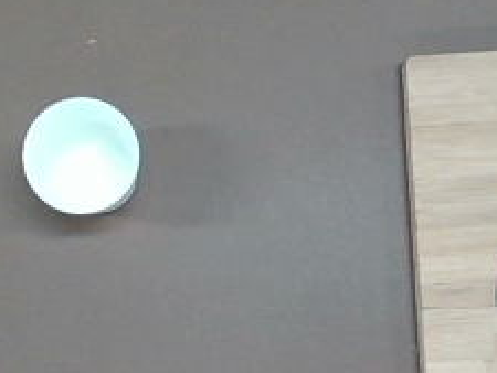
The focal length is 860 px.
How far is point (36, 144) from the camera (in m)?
0.56
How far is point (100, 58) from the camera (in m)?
0.64
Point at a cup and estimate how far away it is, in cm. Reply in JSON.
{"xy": [82, 142], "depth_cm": 57.9}
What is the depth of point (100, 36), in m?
0.64
